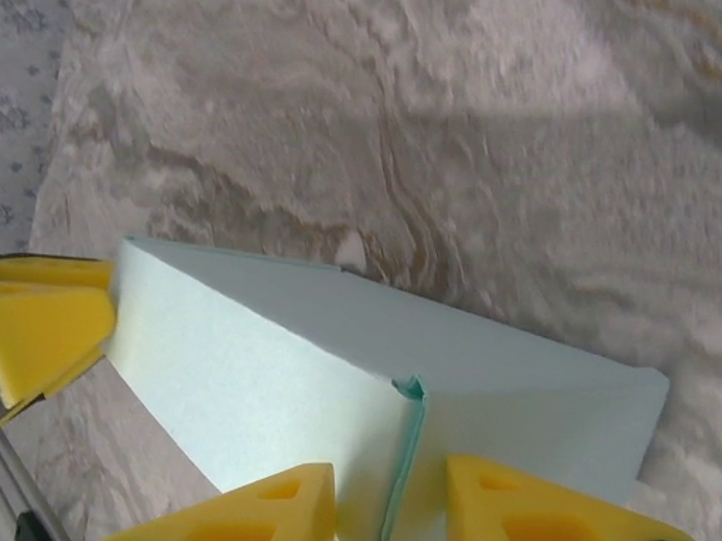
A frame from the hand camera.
Input: Determine the distance from the box located at x=252, y=360 to the spot at x=423, y=324.
Output: 5.3 cm
Input: Distance of the spot at x=240, y=156 relative to the spot at x=362, y=537?
Output: 28.5 cm
Input: Tell me whether the box located at x=252, y=360 is closer to the camera than the spot at x=362, y=537. (Y/N)
Output: N
Input: Let me know the depth of the spot at x=685, y=84.
Output: 16.5 cm
Input: What's the distance between the spot at x=102, y=418 and the spot at x=320, y=540?
Output: 42.6 cm
